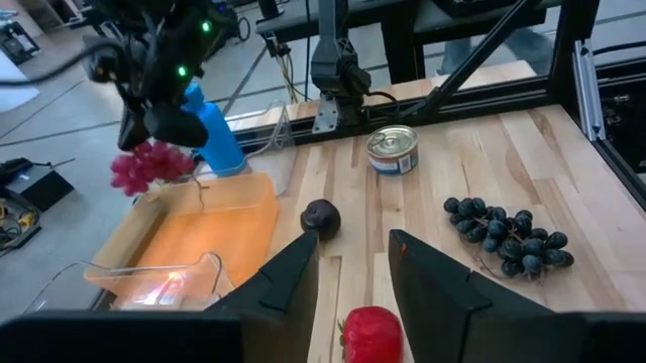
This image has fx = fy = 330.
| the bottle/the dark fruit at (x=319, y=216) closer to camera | The dark fruit |
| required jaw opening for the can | 79 mm |
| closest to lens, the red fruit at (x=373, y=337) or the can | The red fruit |
